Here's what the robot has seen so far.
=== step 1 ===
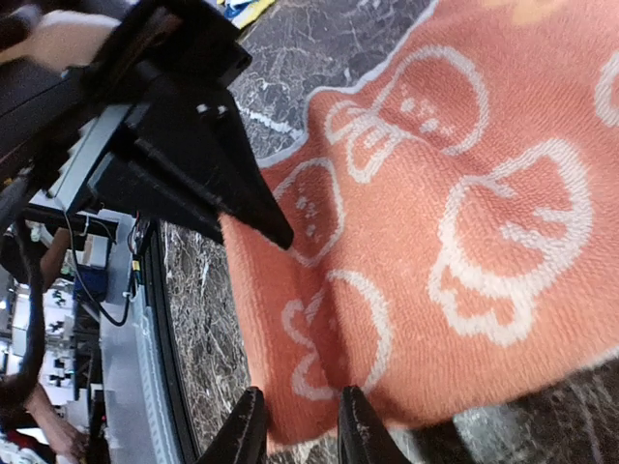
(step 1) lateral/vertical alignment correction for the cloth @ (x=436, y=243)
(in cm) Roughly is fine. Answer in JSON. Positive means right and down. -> {"right_cm": 4, "down_cm": -5}
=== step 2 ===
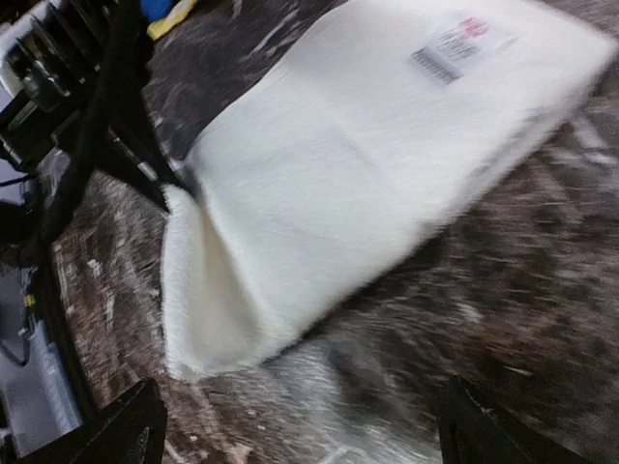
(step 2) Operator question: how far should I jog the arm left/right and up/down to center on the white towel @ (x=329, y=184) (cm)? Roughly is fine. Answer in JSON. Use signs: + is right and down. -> {"right_cm": 1, "down_cm": -5}
